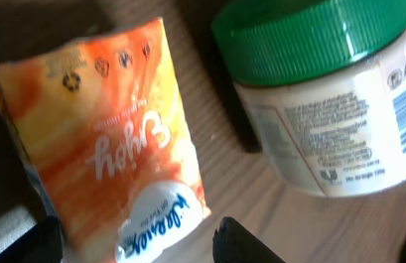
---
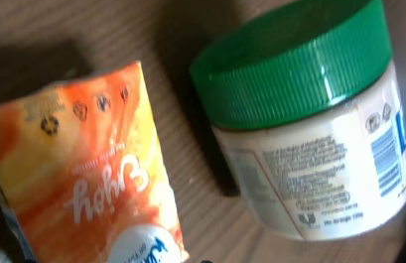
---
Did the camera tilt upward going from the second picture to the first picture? No.
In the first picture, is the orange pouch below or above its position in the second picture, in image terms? Above.
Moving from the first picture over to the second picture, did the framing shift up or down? Up.
